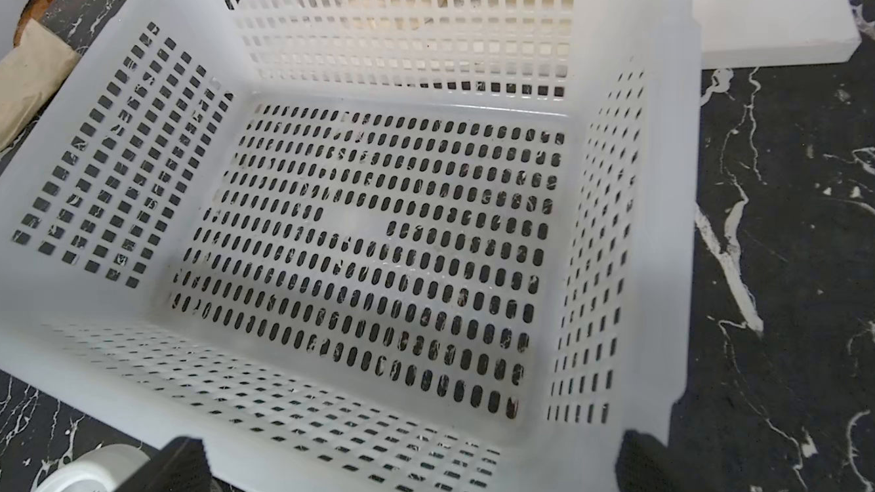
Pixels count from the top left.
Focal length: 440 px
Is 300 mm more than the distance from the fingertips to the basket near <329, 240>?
Yes
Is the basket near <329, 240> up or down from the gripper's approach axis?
Down
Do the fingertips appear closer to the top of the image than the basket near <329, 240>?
No
